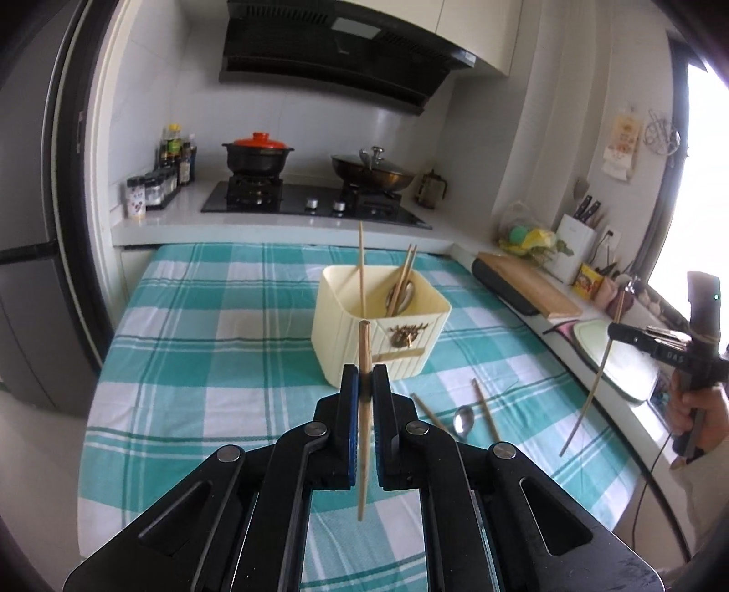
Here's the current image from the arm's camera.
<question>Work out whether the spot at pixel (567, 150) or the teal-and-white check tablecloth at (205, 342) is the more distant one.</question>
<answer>spot at pixel (567, 150)</answer>
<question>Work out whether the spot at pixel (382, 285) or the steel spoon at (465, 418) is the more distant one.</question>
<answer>spot at pixel (382, 285)</answer>
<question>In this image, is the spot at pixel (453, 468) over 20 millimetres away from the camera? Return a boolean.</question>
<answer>True</answer>
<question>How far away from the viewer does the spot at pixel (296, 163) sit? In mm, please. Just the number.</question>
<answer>1106</answer>
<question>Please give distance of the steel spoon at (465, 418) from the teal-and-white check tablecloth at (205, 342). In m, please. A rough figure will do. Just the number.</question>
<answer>0.40</answer>
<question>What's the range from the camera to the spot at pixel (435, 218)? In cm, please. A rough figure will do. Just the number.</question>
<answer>113</answer>
